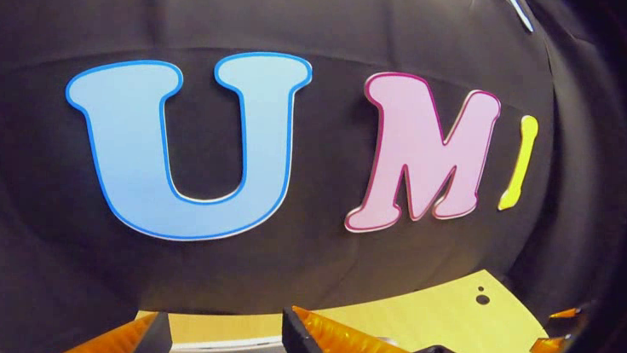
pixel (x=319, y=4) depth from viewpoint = 32.7cm.
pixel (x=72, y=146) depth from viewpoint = 26.9cm.
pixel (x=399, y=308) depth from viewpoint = 67.0cm.
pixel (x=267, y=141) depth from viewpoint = 37.5cm.
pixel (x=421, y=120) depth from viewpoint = 44.6cm.
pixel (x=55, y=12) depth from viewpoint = 18.1cm.
